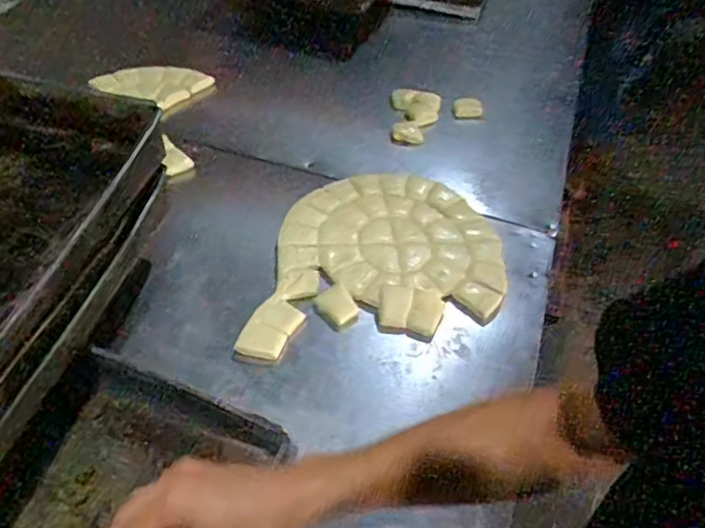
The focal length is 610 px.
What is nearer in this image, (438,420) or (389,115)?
(438,420)

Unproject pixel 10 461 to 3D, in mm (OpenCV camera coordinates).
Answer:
(-331, 191, 586)

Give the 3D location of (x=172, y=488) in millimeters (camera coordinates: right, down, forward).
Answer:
(-122, 152, 411)

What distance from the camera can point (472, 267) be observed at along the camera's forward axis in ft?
2.678

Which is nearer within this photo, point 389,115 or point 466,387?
point 466,387

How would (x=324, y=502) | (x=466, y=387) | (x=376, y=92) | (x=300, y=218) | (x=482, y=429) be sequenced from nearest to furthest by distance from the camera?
(x=324, y=502) < (x=482, y=429) < (x=466, y=387) < (x=300, y=218) < (x=376, y=92)

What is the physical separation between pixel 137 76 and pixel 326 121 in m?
0.344

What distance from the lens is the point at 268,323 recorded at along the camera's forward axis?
0.731 metres

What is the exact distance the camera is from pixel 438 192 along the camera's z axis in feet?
3.032

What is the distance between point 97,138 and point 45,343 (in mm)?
248

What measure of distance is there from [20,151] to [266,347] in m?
0.364

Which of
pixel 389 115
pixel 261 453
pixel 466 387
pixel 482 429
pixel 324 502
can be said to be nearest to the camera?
pixel 324 502

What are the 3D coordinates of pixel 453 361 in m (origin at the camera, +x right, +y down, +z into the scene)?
(0.122, 0.117, 0.733)

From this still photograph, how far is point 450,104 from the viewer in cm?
106.9

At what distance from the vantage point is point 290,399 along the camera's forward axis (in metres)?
0.696

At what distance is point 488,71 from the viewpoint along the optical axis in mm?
999

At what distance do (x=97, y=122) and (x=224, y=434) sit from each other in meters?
0.391

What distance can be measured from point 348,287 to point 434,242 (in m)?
0.149

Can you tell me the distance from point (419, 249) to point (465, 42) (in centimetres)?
35.0

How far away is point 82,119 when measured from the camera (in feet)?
2.329

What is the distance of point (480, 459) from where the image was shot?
452 millimetres

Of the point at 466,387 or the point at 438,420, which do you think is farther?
the point at 466,387

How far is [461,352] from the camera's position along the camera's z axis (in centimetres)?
74.1
